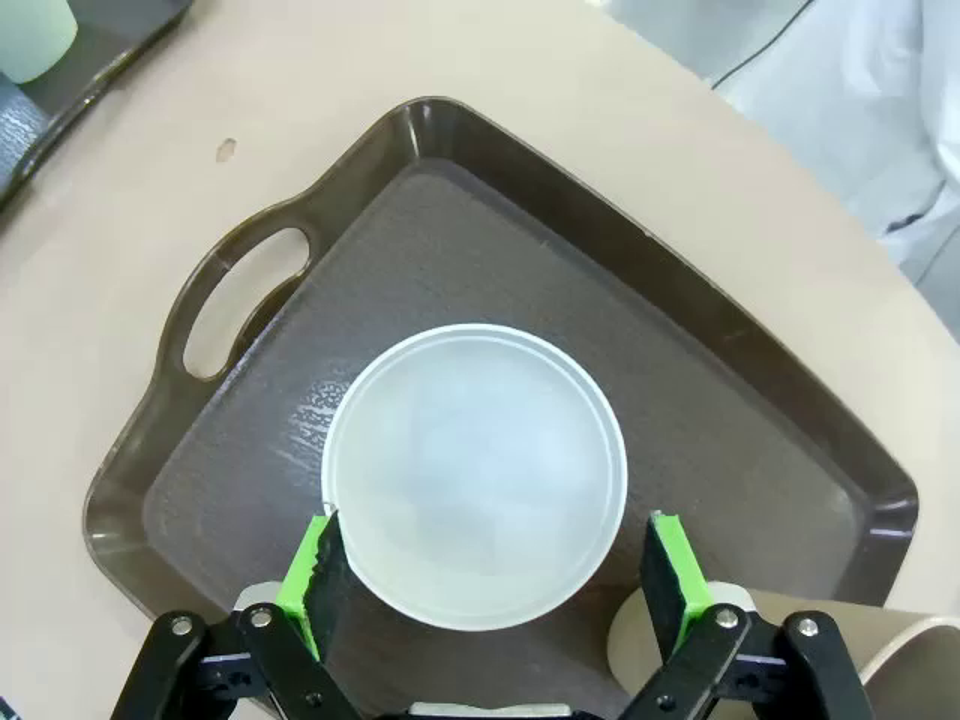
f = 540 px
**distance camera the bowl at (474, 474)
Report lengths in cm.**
22.0 cm or so.

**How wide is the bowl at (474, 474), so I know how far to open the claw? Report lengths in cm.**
About 11.4 cm.

